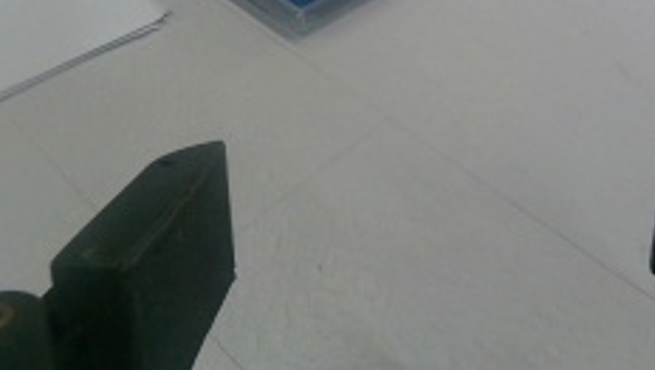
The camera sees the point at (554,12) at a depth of 10.0 inches.
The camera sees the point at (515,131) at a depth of 8.3 inches.
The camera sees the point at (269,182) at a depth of 7.8 inches.
